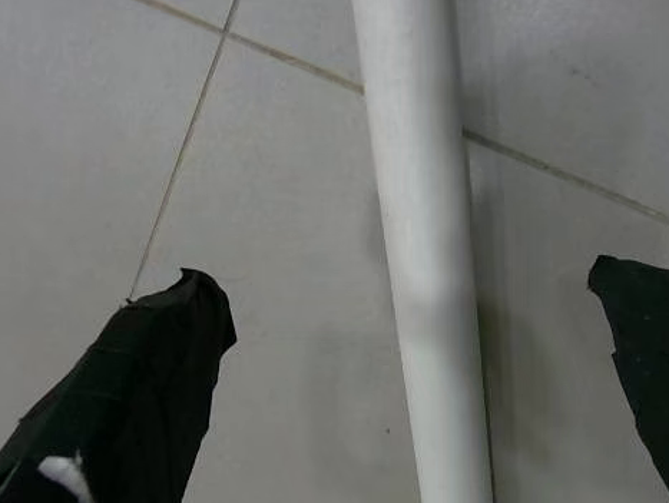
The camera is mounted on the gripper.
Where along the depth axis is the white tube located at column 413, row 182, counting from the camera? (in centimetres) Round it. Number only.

17

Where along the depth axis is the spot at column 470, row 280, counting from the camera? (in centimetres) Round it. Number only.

18

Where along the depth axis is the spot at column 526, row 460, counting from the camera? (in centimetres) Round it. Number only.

21

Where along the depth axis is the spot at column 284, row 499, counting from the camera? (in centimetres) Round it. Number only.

24

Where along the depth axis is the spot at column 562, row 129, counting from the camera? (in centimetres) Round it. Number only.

19

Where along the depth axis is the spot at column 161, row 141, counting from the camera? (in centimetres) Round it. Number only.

23

